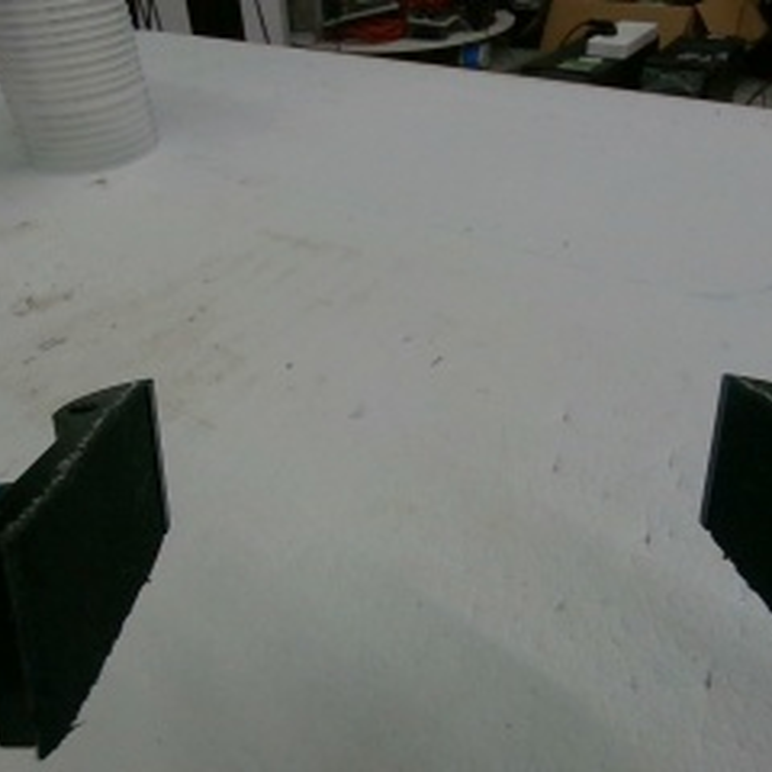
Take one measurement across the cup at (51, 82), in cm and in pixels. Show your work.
Actual size: about 6.7 cm
Endpoints: (4, 94), (138, 61)
Apparent size = sqrt((138 - 4)^2 + (94 - 61)^2) = 138 px
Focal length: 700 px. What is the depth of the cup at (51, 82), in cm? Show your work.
Distance from the camera = focal length * actual size / apparent size = 700 * 6.7 / 138 = 34.0 cm
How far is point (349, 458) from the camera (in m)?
0.18
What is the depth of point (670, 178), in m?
0.30
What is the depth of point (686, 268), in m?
0.24
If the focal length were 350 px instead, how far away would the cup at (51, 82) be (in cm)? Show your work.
Distance from the camera = focal length * actual size / apparent size = 350 * 6.7 / 138 = 17.0 cm
